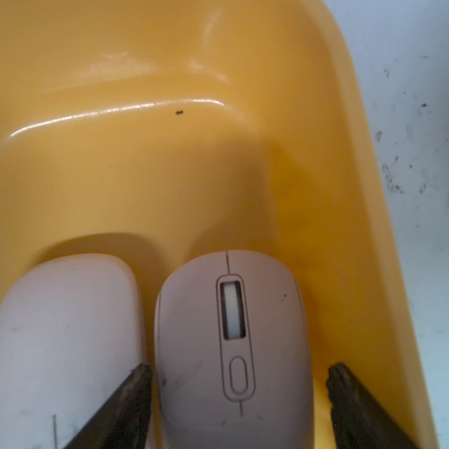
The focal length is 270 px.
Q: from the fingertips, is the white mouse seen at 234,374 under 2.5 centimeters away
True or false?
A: True
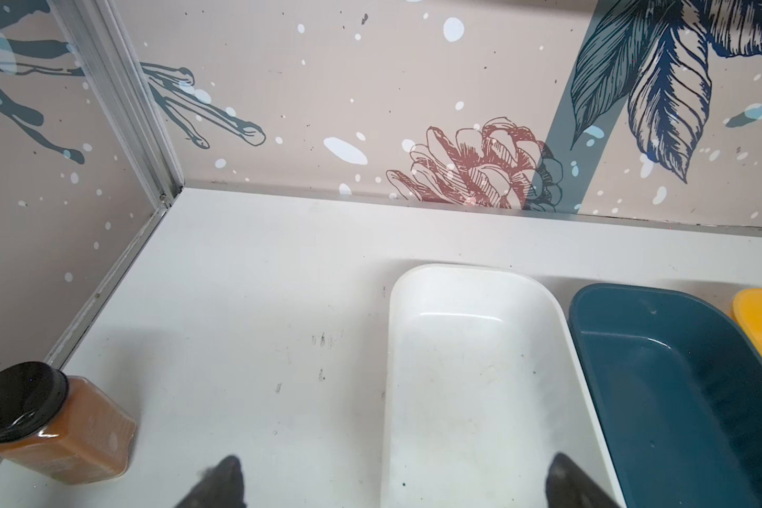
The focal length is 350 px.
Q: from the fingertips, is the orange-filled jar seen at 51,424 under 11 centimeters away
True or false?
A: False
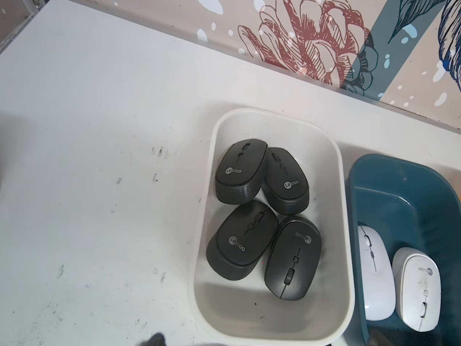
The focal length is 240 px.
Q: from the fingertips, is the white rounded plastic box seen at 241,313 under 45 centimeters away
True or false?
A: True
